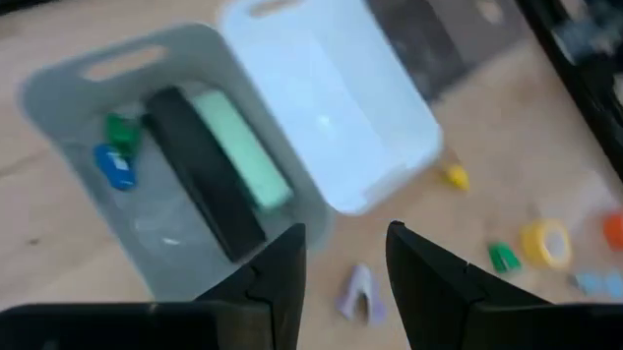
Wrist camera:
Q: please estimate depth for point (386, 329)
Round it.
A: 33 cm
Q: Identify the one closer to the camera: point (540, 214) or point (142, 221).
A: point (142, 221)
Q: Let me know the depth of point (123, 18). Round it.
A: 29 cm
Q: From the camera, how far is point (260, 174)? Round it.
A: 25 cm
